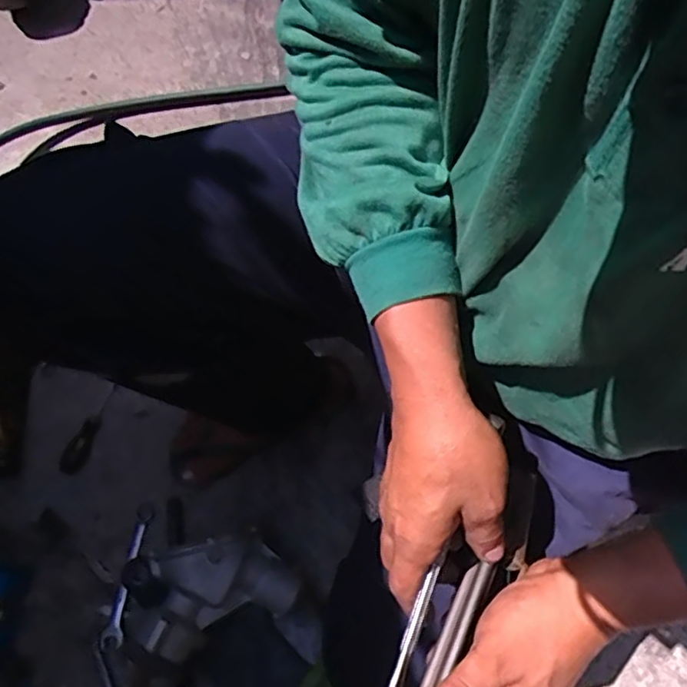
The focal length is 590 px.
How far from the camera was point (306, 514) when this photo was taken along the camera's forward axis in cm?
75.4

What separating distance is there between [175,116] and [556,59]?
99.5 centimetres

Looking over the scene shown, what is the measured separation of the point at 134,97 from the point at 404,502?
39.85 inches

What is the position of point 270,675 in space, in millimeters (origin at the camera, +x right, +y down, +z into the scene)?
(-83, 381, 680)

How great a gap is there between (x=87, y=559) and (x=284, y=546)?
0.258 metres

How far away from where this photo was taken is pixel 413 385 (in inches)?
13.09

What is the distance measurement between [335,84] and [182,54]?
960 millimetres

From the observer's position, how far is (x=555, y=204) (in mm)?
274

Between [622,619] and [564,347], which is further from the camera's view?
[622,619]

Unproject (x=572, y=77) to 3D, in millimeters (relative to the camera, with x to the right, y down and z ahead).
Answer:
(82, -95, 211)

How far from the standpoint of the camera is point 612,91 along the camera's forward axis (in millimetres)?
211

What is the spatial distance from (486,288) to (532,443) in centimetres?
17.4

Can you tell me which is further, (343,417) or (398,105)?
(343,417)

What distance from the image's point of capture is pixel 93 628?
0.703 m

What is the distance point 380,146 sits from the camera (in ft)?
1.078

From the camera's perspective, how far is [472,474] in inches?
12.87

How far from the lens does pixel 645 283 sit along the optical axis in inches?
9.42

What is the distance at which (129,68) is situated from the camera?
3.787 feet

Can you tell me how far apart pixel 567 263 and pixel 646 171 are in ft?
0.223

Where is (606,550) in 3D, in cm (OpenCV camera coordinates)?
(16.2, 12.7, 36.3)

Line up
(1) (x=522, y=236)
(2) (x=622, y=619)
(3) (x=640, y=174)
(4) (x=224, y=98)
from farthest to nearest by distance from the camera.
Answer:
(4) (x=224, y=98) > (2) (x=622, y=619) > (1) (x=522, y=236) > (3) (x=640, y=174)

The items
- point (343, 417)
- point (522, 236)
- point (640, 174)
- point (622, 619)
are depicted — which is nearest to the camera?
point (640, 174)
